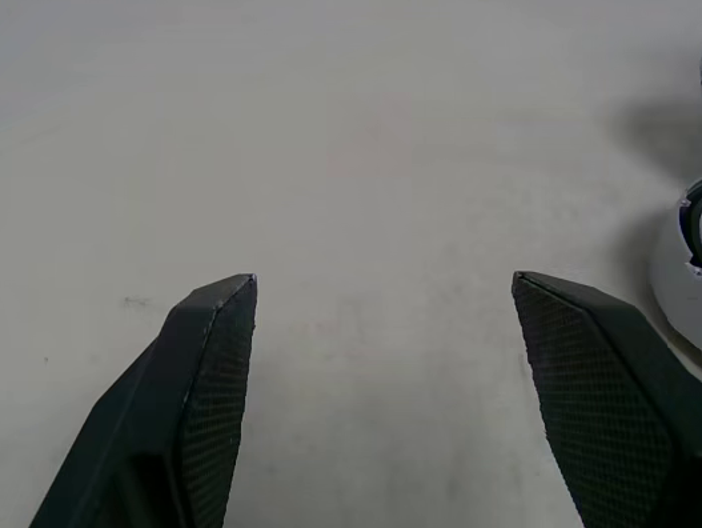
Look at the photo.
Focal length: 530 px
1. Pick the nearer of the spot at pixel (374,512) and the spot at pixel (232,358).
The spot at pixel (232,358)
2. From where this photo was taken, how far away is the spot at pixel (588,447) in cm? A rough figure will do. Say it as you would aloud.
Eight centimetres
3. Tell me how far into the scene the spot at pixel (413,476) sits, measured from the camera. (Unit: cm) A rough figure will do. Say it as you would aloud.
Fourteen centimetres
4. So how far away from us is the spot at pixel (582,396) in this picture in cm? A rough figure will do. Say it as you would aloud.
Eight centimetres
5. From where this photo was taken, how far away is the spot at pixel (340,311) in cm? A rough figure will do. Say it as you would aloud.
Eighteen centimetres
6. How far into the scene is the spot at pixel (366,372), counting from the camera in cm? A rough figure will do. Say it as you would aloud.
Sixteen centimetres
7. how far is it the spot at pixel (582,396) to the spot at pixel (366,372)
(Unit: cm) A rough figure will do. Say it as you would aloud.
Nine centimetres
